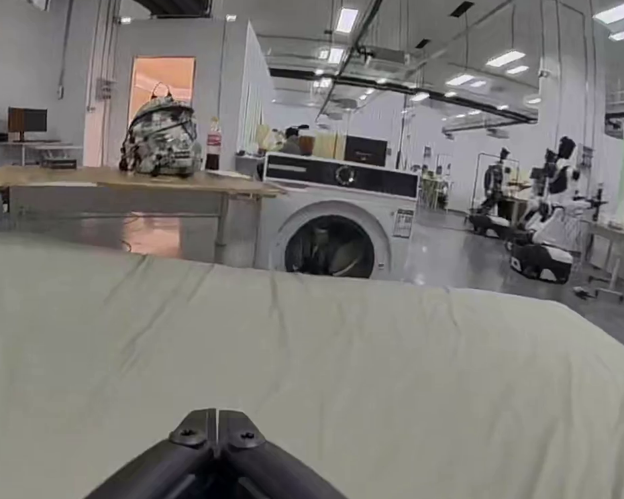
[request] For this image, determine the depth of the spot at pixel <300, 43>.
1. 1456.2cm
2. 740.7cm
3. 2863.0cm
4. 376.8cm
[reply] 2. 740.7cm
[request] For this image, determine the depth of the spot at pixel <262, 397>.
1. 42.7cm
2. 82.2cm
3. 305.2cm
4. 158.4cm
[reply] 1. 42.7cm
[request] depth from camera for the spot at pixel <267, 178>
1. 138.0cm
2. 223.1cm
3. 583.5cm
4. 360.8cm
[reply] 1. 138.0cm
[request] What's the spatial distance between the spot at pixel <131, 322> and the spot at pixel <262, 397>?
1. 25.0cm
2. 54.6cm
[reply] 1. 25.0cm
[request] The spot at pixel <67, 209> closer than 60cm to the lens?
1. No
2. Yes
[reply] 1. No
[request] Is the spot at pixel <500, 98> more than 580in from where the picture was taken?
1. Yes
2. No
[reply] 2. No
